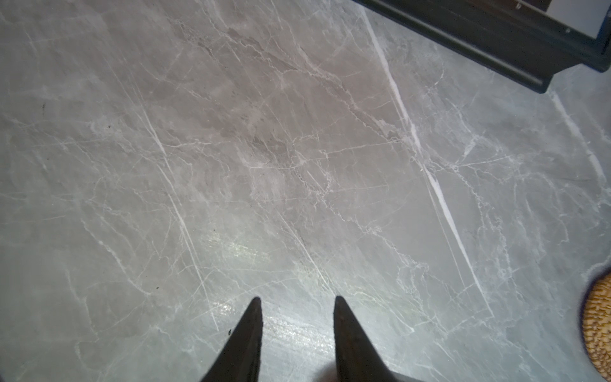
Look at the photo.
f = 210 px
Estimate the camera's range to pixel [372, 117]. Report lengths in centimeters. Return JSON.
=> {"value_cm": 17.9}
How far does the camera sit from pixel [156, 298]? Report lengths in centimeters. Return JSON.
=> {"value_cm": 18.7}
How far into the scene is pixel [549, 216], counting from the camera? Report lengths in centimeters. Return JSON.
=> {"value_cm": 18.0}
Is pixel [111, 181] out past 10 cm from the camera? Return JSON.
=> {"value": true}
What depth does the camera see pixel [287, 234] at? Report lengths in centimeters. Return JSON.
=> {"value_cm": 18.3}
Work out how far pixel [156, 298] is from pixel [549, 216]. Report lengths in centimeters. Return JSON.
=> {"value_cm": 34.2}
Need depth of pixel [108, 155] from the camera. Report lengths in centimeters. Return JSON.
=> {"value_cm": 18.3}
